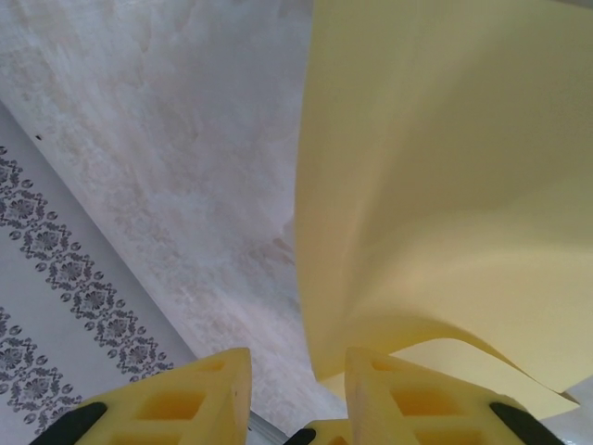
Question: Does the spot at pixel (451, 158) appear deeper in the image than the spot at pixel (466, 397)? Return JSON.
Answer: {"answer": true}

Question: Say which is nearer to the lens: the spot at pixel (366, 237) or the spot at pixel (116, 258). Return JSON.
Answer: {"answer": "spot at pixel (366, 237)"}

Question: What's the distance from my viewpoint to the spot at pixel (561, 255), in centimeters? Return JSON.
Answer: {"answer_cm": 8.8}

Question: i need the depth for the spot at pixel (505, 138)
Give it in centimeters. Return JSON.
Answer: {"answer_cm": 8.2}

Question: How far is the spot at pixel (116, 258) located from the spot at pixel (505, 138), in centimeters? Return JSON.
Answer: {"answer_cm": 62.5}

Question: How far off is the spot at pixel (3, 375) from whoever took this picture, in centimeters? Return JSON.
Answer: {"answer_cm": 51.4}

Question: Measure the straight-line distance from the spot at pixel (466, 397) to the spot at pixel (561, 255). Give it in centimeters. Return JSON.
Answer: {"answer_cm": 4.8}

